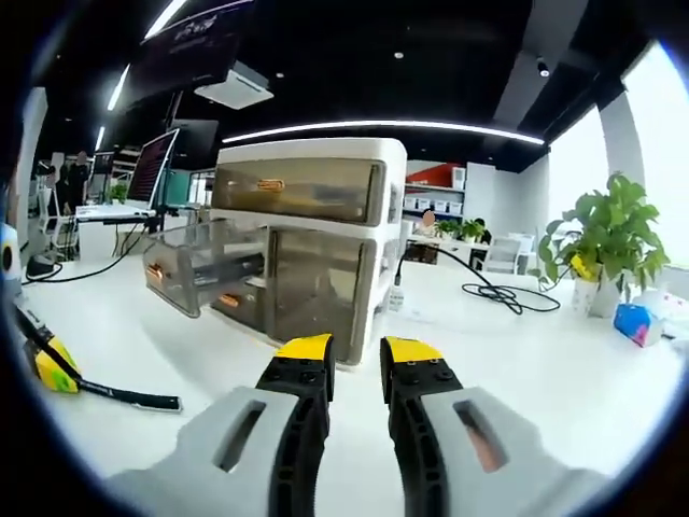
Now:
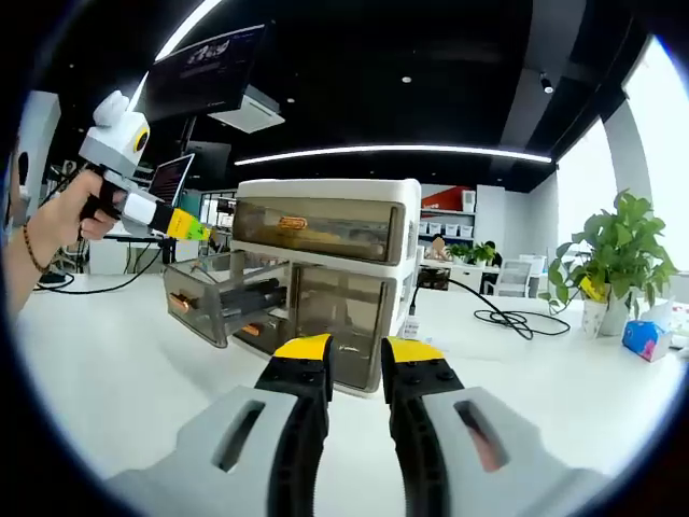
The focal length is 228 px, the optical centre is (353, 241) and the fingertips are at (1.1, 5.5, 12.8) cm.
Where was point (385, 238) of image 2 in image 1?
[365, 198]
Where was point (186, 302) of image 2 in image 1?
[160, 271]
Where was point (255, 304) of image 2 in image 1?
[234, 273]
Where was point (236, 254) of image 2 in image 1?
[215, 224]
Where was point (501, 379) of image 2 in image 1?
[489, 354]
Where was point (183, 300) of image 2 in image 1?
[157, 269]
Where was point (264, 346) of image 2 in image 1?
[244, 319]
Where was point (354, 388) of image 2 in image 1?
[338, 361]
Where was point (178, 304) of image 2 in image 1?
[153, 275]
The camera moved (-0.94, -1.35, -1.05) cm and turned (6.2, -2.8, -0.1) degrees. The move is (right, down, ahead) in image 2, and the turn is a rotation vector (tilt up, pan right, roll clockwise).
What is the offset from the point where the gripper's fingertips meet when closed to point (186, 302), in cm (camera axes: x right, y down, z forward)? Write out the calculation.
In image 1: (160, 271)
Lens distortion: too large to triangulate
Depth by eye ~ 15.2 cm
Right of the camera ~ -14.4 cm
Down from the camera ~ 5.3 cm
From the fingertips = (right, down, depth) - fingertips = (-14.4, 5.3, 15.2) - (1.1, 5.5, 12.8) = (-15.5, -0.2, 2.4) cm
Is that point where the fingertips would close? no
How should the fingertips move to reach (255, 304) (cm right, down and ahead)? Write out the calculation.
In image 1: (234, 273)
Lens distortion: too large to triangulate
Depth by eye ~ 21.1 cm
Right of the camera ~ -10.0 cm
Down from the camera ~ 6.5 cm
From the fingertips = (right, down, depth) - fingertips = (-10.0, 6.5, 21.1) - (1.1, 5.5, 12.8) = (-11.1, 1.0, 8.3) cm
Is that point where the fingertips would close? no
